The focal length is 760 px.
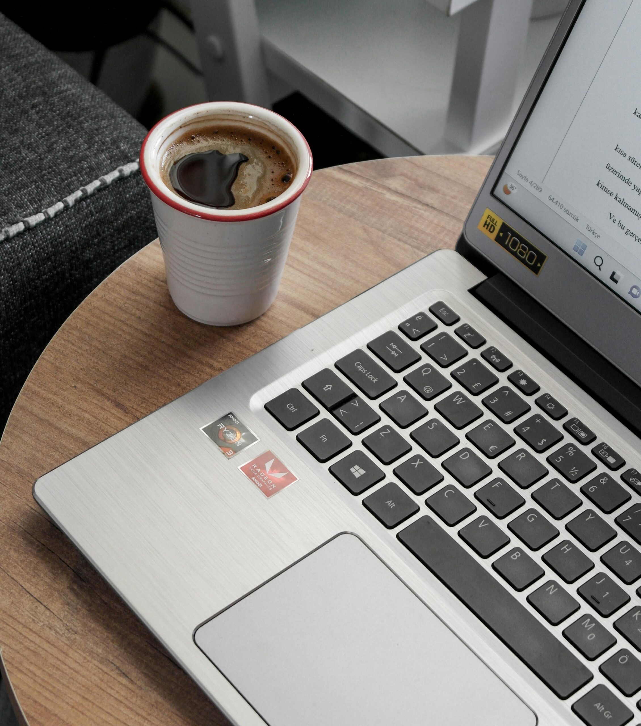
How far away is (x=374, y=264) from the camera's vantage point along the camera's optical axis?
0.57 m

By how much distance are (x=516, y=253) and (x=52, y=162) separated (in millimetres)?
415

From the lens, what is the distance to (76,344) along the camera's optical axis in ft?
1.67

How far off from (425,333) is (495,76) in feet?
1.64

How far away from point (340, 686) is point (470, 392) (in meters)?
0.19

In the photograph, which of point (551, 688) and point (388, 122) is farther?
point (388, 122)

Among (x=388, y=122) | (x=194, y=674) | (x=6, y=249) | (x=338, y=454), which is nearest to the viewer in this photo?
(x=194, y=674)

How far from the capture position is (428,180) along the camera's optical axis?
0.63 meters

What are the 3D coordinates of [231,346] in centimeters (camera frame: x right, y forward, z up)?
(-6, 51, 1)

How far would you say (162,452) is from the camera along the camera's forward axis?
1.43ft

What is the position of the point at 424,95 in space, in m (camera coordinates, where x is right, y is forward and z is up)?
(0.14, 1.00, 0.35)

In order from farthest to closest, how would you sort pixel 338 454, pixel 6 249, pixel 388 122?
1. pixel 388 122
2. pixel 6 249
3. pixel 338 454

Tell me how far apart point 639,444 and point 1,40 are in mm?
707

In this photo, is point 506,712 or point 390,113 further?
point 390,113

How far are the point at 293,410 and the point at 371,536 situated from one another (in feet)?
0.29

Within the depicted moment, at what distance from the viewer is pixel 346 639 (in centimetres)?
38

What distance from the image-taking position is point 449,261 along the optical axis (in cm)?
54

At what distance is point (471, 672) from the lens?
0.38 metres

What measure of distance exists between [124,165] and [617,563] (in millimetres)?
515

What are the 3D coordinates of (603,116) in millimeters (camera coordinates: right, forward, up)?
(160, 429, 140)

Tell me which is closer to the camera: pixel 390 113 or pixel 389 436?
pixel 389 436

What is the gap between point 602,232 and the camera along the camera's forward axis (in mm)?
454

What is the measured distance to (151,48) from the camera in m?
1.36
